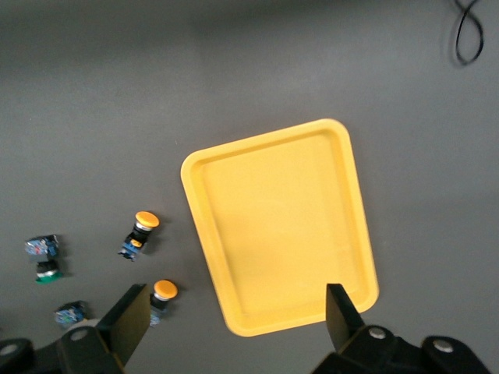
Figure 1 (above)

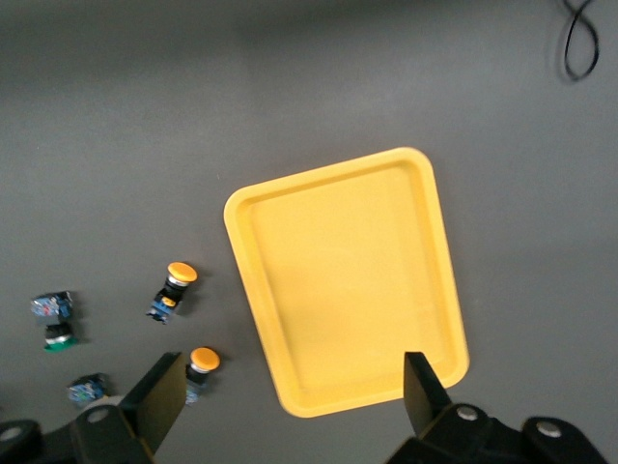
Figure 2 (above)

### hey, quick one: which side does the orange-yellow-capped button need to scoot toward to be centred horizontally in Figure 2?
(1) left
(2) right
2

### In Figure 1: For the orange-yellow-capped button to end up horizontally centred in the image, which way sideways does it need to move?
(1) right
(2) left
1

